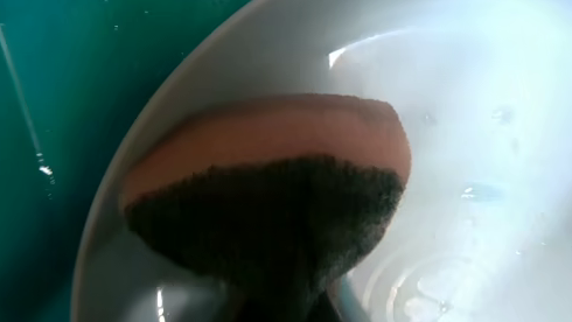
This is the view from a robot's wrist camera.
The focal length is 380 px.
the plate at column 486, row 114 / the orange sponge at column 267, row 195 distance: 5.9 centimeters.
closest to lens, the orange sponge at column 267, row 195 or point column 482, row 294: The orange sponge at column 267, row 195.
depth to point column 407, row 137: 9.3 centimeters.
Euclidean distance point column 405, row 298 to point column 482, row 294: 2.3 centimeters.
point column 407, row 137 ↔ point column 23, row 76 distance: 8.9 centimeters.
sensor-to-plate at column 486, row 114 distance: 9.3 centimeters.
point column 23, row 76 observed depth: 8.3 centimeters.
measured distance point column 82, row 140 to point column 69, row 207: 1.6 centimeters.
